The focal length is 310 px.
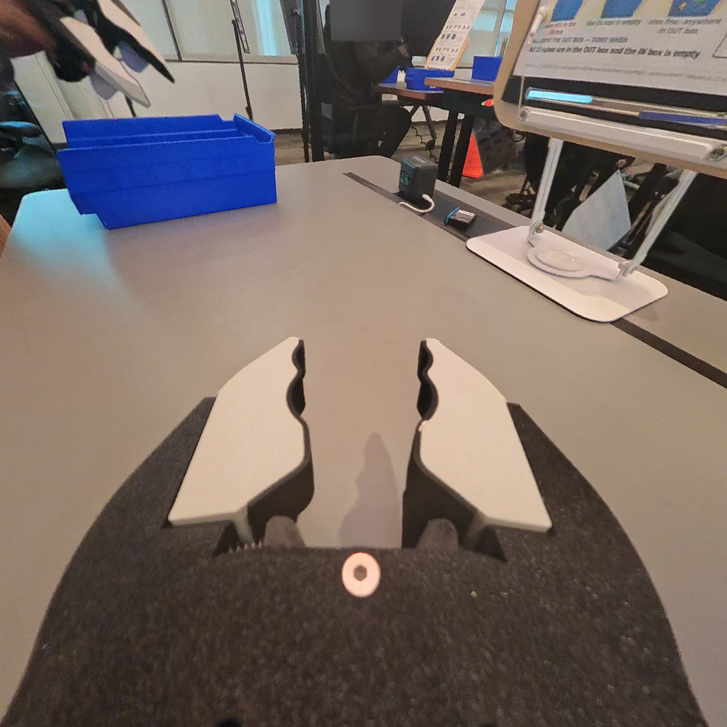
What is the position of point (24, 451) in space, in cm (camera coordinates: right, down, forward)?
(-23.5, 6.1, 21.2)

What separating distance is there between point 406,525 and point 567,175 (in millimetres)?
2586

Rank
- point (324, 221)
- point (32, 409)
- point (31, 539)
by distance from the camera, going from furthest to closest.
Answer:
point (324, 221) > point (32, 409) > point (31, 539)

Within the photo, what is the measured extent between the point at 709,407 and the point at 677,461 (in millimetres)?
82

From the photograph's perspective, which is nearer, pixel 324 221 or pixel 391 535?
pixel 391 535

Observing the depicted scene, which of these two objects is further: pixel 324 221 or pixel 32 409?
pixel 324 221

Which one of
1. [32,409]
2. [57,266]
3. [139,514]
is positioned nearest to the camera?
[139,514]

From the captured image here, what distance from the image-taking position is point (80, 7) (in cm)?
36.4

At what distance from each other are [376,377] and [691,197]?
1136 millimetres

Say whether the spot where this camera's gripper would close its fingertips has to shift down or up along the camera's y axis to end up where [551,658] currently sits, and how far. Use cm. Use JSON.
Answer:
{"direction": "down", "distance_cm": 4.9}

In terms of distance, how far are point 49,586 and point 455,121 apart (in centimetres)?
291.8

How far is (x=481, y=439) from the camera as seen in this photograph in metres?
0.079

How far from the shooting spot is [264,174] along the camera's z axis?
50.8cm

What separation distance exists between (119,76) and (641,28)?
1.825ft

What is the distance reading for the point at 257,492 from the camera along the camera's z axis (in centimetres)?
6.5

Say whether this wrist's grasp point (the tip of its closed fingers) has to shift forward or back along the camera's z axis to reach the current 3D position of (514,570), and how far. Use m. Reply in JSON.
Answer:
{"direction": "back", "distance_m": 0.094}

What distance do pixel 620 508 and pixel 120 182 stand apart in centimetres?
64.6

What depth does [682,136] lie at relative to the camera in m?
0.257

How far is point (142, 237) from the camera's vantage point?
441 mm

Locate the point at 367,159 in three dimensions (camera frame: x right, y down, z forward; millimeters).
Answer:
(9, -525, 787)

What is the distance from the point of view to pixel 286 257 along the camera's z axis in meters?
0.418

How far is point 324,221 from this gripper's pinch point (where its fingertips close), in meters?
0.434

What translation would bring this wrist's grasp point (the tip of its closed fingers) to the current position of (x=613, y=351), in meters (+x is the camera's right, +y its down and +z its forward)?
(0.253, -0.002, 0.164)

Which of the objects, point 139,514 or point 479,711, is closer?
point 479,711

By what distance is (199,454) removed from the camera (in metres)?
0.073

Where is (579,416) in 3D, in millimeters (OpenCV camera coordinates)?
(178, 44, 252)

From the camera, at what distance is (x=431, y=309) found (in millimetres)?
347
